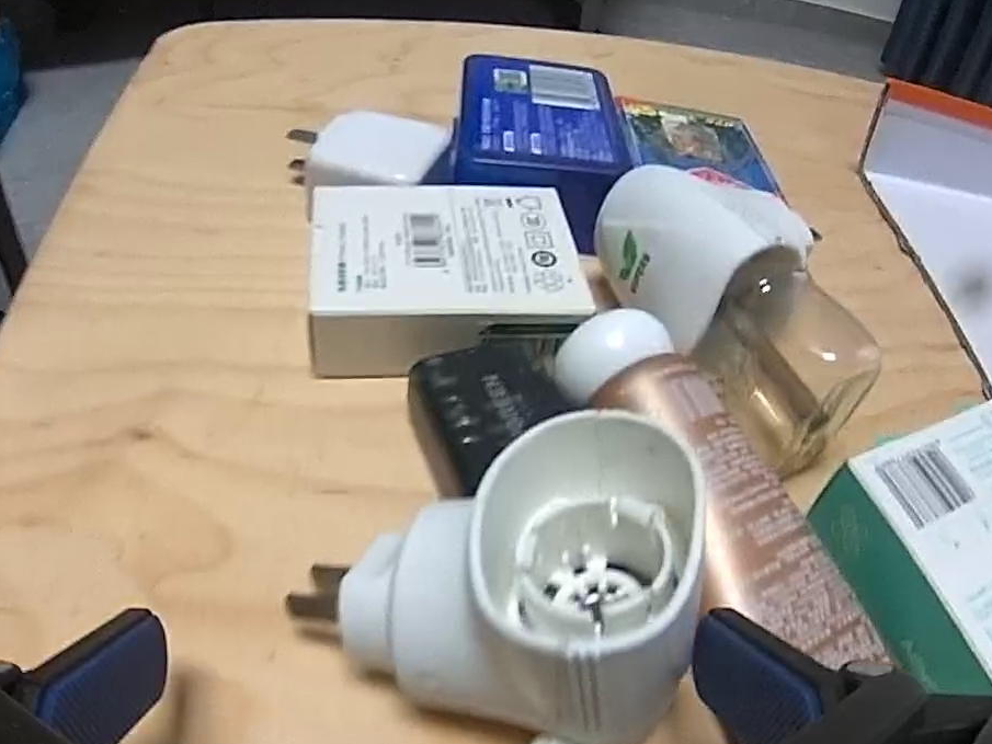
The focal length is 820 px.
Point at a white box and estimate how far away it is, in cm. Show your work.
Location: (413, 267)
Edges: (309, 282), (587, 279)
Size in pixels = sqrt((587 - 309)**2 + (282 - 279)**2) = 278 px
Real size ~ 7.7 cm
Depth = focal length * real size / size in pixels = 820 * 7.7 / 278 = 22.7 cm
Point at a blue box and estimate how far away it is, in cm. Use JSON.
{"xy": [535, 124], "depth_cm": 26.7}
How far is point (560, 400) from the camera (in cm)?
20.1
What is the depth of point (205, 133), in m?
0.313
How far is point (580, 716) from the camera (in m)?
0.136
